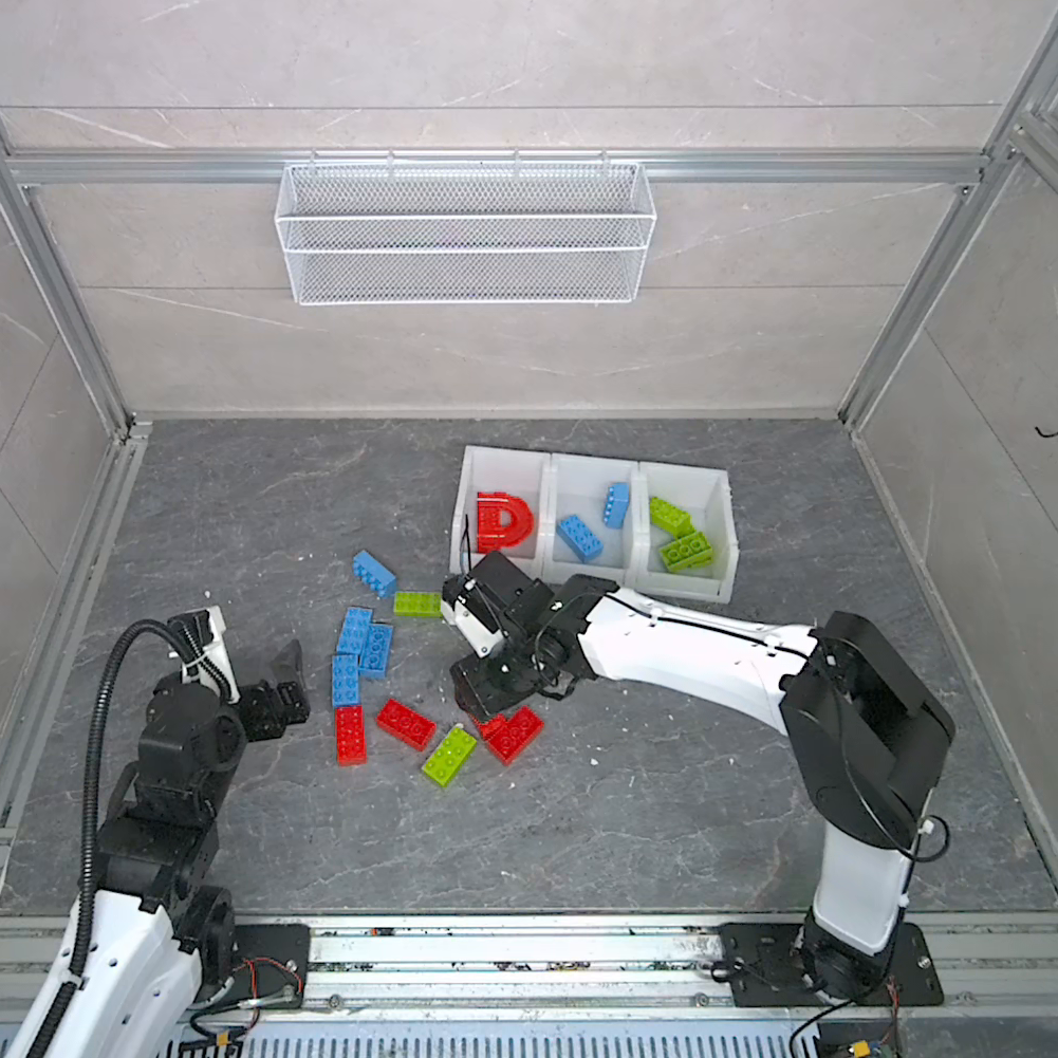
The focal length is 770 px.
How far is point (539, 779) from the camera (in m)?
0.87
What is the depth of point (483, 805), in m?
0.85
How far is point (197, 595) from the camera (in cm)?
102.7
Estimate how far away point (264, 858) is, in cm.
81.9
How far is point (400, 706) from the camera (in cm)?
91.6
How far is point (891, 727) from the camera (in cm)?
50.8
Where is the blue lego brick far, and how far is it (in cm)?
(378, 577), 101.1 cm
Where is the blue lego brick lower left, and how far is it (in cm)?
(347, 665), 93.9 cm
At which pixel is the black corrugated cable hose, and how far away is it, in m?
(156, 626), 0.623 m
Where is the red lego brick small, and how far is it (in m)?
(410, 726), 0.891 m
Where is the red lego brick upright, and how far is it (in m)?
(351, 725), 0.894 m
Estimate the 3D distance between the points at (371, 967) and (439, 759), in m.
0.21
